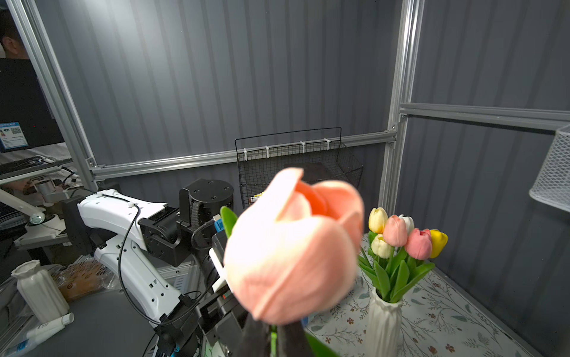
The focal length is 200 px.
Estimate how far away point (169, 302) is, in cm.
42.2
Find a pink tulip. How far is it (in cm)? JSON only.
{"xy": [418, 247], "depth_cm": 30.6}
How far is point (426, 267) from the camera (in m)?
0.332
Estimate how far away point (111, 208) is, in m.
0.341
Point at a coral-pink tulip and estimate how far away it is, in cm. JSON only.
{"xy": [394, 234], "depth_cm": 31.2}
